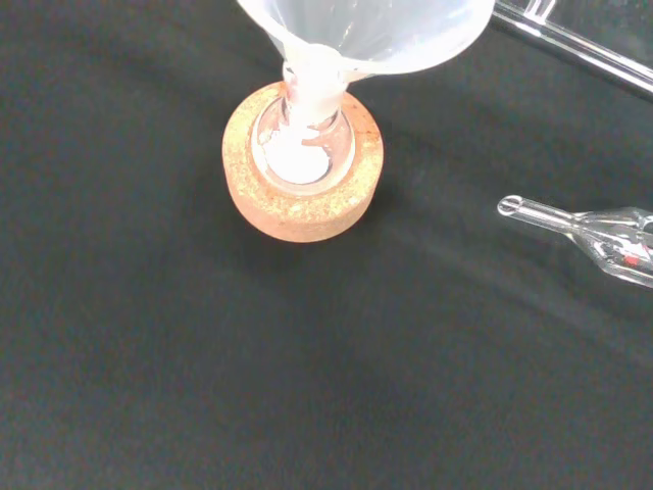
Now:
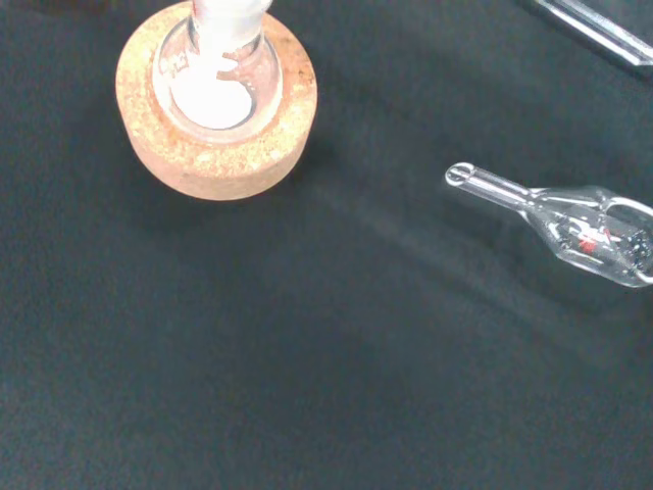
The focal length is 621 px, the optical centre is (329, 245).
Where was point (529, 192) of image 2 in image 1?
[573, 216]
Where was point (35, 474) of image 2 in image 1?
[176, 476]
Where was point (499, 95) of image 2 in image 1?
[538, 134]
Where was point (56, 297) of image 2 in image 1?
[183, 330]
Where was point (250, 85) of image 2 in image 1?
[327, 146]
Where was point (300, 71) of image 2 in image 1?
[368, 131]
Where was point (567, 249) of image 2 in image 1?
[612, 264]
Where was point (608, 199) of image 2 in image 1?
[644, 218]
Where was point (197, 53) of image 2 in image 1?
[288, 126]
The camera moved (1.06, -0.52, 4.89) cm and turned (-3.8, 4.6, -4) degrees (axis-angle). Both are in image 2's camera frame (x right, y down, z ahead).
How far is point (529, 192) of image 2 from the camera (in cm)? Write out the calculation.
Match in image 1: (573, 216)
Lens distortion: small
Without the rotation = (573, 216) rotated by (3.8, -4.6, 4) degrees = (521, 191)
Shift in x = 521 − 529 = -8 px, too small to triangulate
Depth by eye ≈ 28.3 cm
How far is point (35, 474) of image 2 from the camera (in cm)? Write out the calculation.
Match in image 1: (176, 476)
Lens distortion: small
Without the rotation = (176, 476) rotated by (3.8, -4.6, 4) degrees = (111, 422)
Shift in x = 111 − 35 = 76 px
Pixels from centre = 111 − 329 = -218 px
Depth = (focal length × move right − pixels from centre × move ahead) ÷ shift = (621 × 1.06 − (-218) × 4.89) ÷ 76 = (658.26 − (-1066.02)) ÷ 76 = 1724.28 ÷ 76 = 22.7 cm
